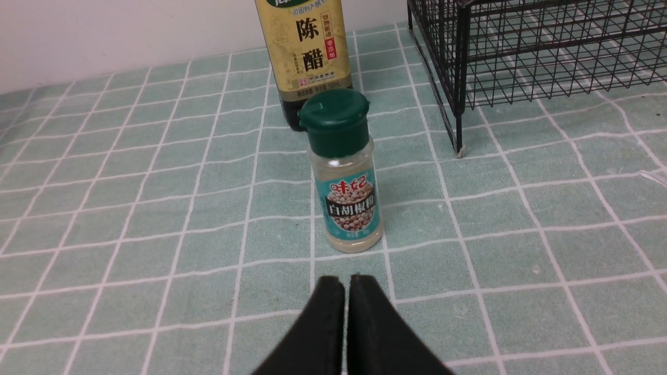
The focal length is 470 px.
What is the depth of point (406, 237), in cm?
31.0
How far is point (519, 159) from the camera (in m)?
0.35
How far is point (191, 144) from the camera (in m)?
0.43
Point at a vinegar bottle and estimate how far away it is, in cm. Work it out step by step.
Pixel: (307, 47)
Edge pixels: (271, 67), (347, 48)
Apparent size = √((347 - 271)² + (67 - 48)²) = 78 px
Physical size ≈ 6.4 cm
Depth = focal length · physical size / apparent size = 470 · 6.4 / 78 = 38.6 cm
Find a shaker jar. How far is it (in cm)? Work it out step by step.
Pixel: (347, 172)
Edge pixels: (314, 174), (374, 167)
Apparent size = √((374 - 314)² + (174 - 167)²) = 60 px
Physical size ≈ 3.5 cm
Depth = focal length · physical size / apparent size = 470 · 3.5 / 60 = 27.4 cm
